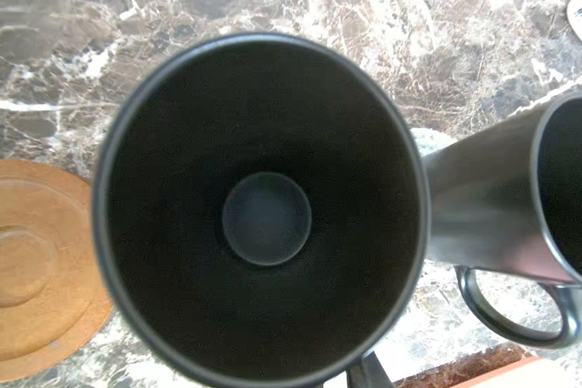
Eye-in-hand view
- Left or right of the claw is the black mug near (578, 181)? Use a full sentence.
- The side of the gripper that the black mug near (578, 181) is on is the right.
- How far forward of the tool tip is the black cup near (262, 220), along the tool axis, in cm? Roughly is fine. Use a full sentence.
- The forward distance from the fingertips along the gripper's axis to the black cup near (262, 220) is 7 centimeters.
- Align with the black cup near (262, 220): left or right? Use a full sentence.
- To bring the tool in line with the black cup near (262, 220), nudge it left.
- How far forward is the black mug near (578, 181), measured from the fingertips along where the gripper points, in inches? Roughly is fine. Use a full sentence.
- The remaining forward travel before the fingers are even with the black mug near (578, 181) is 2 inches.
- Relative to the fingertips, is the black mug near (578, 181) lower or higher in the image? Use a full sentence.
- In the image, the black mug near (578, 181) appears higher than the fingertips.
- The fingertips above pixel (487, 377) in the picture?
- Yes.
